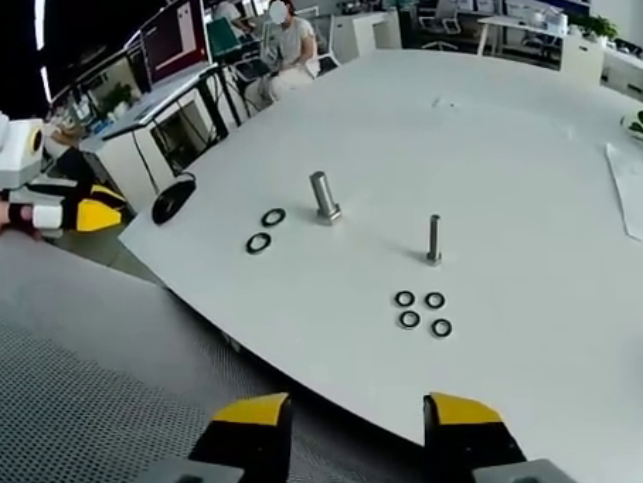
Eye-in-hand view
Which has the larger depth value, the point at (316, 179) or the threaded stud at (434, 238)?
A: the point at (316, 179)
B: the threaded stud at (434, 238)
A

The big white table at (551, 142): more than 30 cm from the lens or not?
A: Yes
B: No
A

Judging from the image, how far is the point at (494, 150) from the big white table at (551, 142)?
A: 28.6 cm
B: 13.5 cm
B

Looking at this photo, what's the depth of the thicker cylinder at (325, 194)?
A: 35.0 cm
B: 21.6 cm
A

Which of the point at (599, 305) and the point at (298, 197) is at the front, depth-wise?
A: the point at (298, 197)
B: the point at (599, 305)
B

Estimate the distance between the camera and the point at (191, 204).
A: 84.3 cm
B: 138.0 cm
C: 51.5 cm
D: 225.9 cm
C

